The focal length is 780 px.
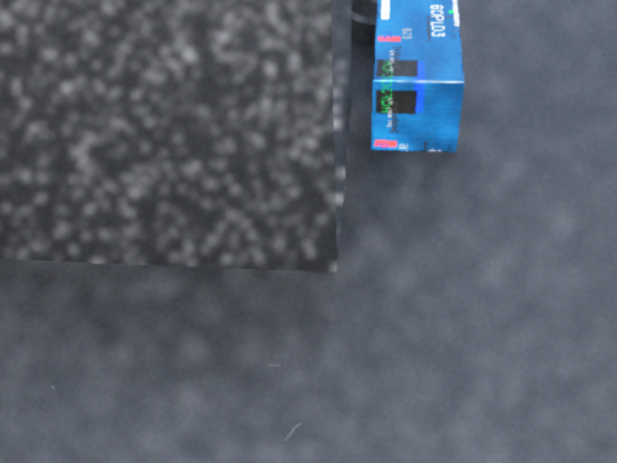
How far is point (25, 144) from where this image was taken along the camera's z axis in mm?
486

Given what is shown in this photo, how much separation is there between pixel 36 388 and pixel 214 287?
0.428ft

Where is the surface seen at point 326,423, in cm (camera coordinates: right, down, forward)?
(1.1, 11.4, 46.4)

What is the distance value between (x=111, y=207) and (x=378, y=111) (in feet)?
0.72

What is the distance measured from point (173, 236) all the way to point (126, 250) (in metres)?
0.04

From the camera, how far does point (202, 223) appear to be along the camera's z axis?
1.715 ft

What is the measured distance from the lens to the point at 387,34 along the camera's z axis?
2.076 ft

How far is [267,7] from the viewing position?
1.317 ft

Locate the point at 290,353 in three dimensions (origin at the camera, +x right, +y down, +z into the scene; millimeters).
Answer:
(-12, 78, 500)

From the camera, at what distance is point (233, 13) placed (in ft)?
1.33

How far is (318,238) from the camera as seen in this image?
523 mm

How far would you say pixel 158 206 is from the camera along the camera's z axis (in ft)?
1.69

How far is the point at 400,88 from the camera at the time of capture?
591mm

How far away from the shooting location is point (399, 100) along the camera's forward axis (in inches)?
23.59

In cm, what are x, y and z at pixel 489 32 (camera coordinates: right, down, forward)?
(17.7, -19.4, 75.4)
